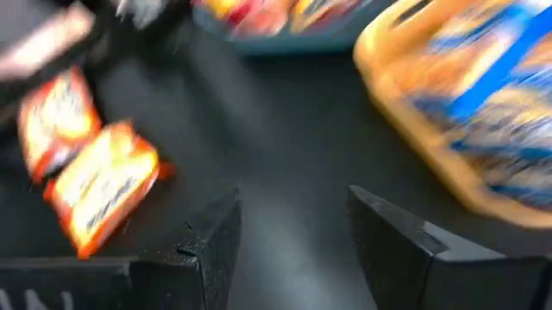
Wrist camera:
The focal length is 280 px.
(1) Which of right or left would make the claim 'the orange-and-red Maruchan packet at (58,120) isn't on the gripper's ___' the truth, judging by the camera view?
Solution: right
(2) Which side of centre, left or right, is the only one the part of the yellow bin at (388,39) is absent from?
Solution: left
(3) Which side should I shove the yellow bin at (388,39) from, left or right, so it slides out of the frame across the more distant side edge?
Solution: right
